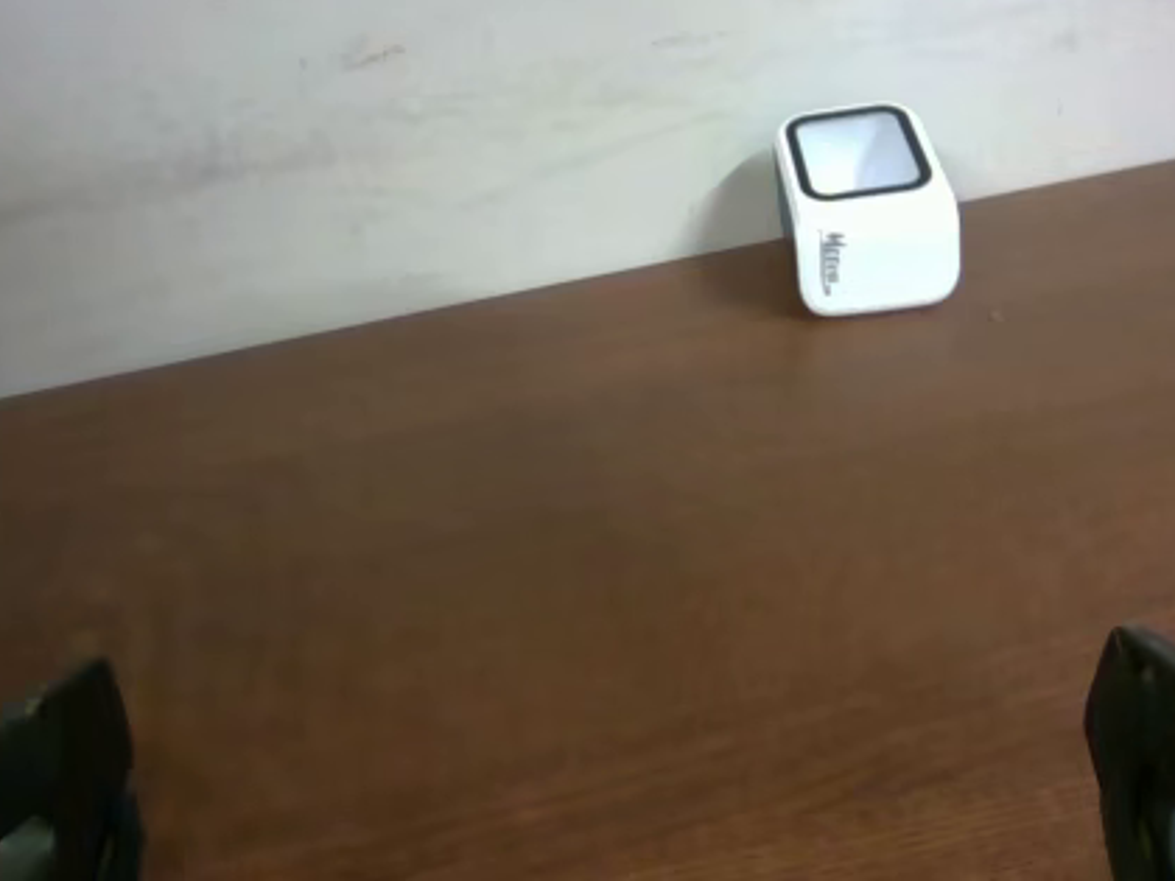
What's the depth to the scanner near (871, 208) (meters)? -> 0.506 meters
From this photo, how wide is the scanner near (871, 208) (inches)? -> 3.7 inches
